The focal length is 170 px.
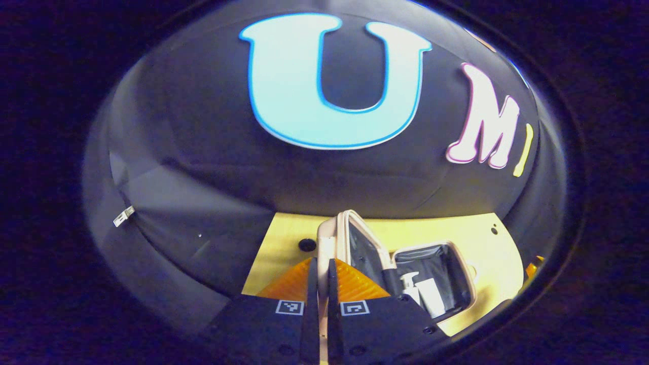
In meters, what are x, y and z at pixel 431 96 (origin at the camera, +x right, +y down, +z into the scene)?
(0.199, -0.196, 0.221)

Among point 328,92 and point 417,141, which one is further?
point 417,141

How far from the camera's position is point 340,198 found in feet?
1.478

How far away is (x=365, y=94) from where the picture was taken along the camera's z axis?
22.5 centimetres

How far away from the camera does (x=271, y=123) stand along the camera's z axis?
0.260 metres

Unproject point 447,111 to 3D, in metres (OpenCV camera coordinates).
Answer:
(0.247, -0.174, 0.236)

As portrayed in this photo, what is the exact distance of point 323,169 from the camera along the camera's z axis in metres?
0.352

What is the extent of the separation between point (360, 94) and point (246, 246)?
63.0 centimetres

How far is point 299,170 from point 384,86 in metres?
0.257

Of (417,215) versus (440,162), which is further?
(417,215)

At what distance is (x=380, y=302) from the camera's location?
0.062 meters

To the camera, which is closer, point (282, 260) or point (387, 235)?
point (282, 260)

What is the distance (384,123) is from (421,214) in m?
0.439

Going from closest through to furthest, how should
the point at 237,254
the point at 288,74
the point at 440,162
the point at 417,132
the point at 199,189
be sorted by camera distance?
1. the point at 288,74
2. the point at 417,132
3. the point at 440,162
4. the point at 199,189
5. the point at 237,254

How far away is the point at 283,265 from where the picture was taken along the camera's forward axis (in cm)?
41.2

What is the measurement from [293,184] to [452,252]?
55.0 centimetres

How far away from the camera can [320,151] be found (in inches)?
12.22

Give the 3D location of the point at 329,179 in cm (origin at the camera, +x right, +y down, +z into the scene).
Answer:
(0.4, -1.8, 37.7)

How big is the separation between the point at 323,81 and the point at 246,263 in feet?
2.032

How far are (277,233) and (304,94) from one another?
47.3 centimetres

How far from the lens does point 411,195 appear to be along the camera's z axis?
16.80 inches

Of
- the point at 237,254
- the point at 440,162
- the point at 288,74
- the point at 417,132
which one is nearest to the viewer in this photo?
the point at 288,74

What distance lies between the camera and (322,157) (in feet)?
1.061
